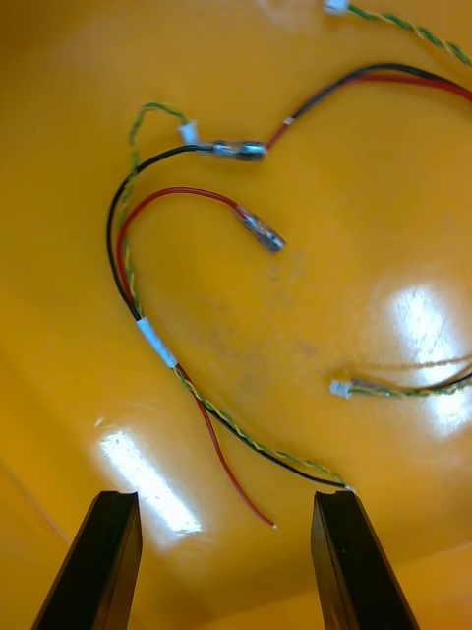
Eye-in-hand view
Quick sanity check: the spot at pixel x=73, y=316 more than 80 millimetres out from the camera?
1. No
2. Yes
2.
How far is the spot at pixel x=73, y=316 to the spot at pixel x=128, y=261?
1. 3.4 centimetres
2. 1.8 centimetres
1.
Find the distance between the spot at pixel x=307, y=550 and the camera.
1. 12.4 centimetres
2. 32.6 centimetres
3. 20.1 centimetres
3.
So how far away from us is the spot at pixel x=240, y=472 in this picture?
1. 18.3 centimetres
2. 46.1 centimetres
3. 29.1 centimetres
1.
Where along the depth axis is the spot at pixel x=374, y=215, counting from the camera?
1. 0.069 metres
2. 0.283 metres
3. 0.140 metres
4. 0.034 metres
3.
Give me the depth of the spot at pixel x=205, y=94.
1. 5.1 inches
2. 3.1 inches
1.
